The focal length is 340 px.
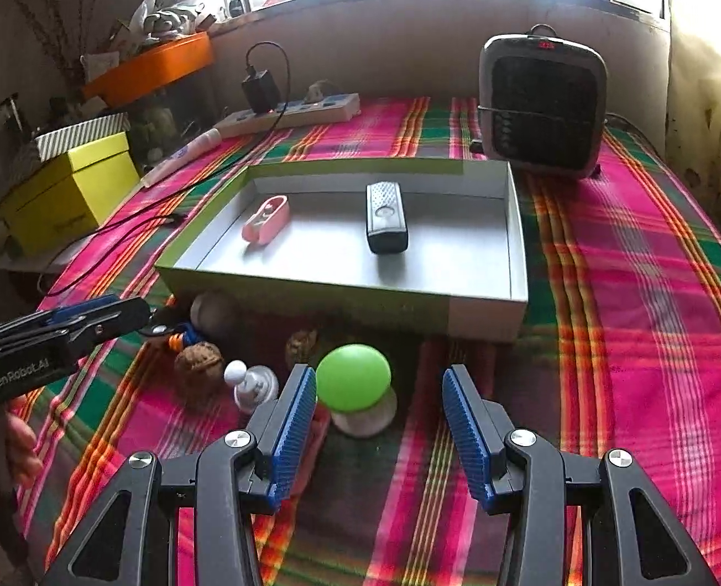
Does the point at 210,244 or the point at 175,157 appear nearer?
the point at 210,244

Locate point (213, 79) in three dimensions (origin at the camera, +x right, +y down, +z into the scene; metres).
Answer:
(-0.324, -0.455, 0.579)

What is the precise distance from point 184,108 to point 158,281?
18.86 inches

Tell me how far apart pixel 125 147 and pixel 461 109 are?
0.551m

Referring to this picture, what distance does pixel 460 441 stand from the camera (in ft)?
0.301

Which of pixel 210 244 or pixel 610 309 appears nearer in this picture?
pixel 610 309

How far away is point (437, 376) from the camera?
16.6 centimetres

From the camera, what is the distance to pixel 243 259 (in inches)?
10.11

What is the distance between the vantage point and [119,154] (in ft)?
1.389

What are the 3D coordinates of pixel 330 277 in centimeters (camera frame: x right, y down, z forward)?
(-2.0, -1.0, 22.6)

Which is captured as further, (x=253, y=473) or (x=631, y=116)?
(x=631, y=116)

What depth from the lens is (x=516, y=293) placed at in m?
0.164

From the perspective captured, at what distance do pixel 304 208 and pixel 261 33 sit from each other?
20.09 inches

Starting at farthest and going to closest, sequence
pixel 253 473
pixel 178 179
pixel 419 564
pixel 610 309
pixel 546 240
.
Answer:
pixel 178 179 → pixel 546 240 → pixel 610 309 → pixel 419 564 → pixel 253 473

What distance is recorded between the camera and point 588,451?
0.120m

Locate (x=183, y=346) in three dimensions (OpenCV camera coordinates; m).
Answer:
(-0.108, 0.033, 0.186)

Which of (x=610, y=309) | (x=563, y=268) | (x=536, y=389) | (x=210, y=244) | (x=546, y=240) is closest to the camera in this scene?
(x=536, y=389)

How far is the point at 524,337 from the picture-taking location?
170 mm

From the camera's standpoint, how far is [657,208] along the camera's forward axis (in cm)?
22.7

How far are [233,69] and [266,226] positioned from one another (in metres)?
0.550

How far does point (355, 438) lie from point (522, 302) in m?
0.100

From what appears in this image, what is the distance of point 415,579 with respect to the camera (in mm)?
101
